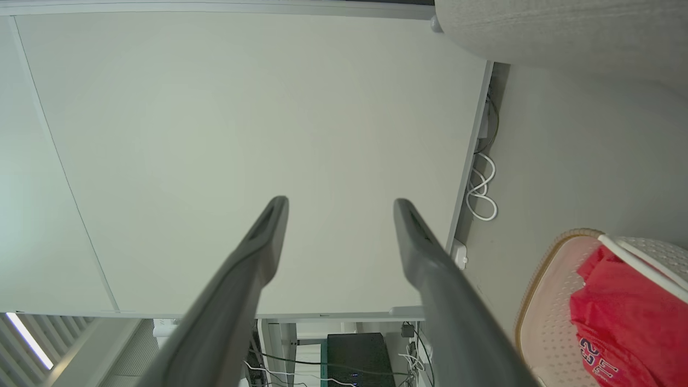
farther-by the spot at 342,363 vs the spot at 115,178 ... 48.8 inches.
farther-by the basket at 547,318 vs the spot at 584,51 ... 10.7 inches.
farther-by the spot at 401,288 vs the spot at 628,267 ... 27.1 inches.
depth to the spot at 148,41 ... 23.8 inches.
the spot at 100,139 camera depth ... 27.0 inches.
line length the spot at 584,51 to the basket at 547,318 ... 18.4 inches.
